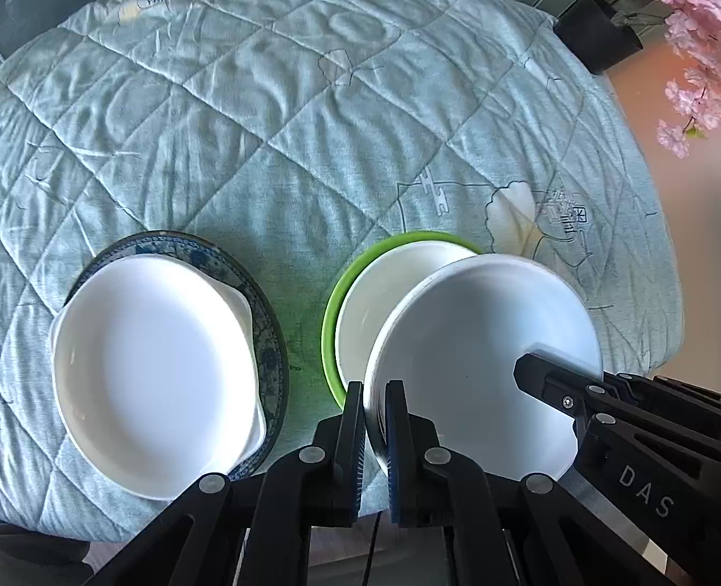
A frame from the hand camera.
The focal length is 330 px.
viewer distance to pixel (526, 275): 118 mm
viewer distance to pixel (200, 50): 216 mm
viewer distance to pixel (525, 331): 138 mm
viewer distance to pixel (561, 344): 125 mm
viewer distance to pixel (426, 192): 243 mm
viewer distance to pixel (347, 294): 166 mm
